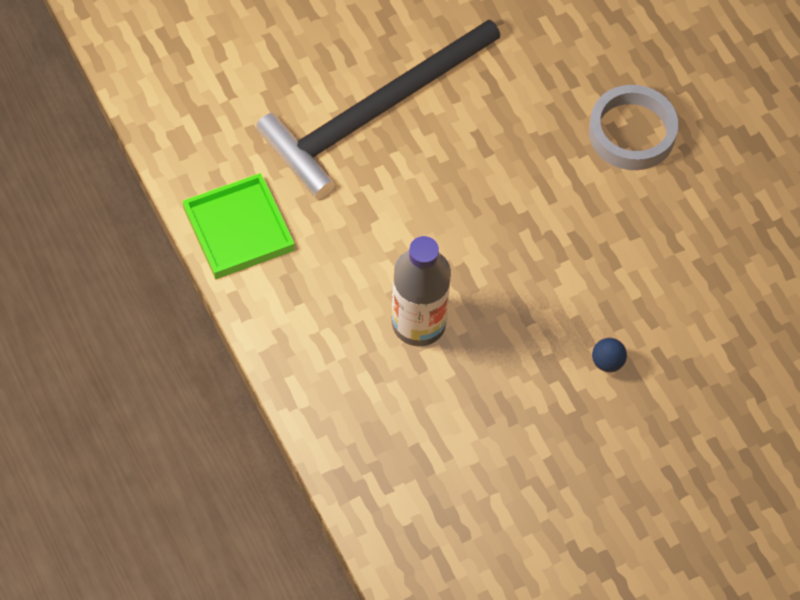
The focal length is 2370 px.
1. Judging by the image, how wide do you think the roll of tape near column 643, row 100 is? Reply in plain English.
Just about 10 centimeters.
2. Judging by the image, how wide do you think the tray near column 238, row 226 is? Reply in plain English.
10 centimeters wide.
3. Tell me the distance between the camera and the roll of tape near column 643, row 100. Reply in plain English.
Close to 264 centimeters.
